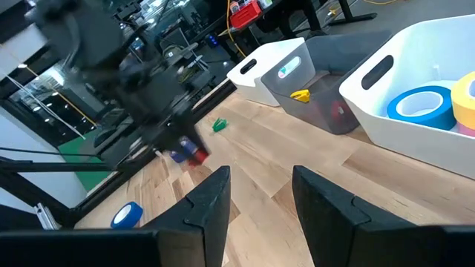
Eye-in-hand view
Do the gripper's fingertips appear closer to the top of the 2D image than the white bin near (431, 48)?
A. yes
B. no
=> B.
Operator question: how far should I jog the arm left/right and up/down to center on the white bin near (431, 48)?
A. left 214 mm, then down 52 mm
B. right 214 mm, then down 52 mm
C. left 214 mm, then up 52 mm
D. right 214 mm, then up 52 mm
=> D.
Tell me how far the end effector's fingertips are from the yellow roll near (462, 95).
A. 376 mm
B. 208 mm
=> B.
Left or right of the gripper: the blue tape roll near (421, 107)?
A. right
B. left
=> A.
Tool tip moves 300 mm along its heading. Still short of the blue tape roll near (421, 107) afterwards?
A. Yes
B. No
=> B.
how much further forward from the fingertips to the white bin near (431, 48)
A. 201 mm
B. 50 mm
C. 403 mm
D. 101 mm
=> A.
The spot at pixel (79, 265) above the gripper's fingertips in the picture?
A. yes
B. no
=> B.
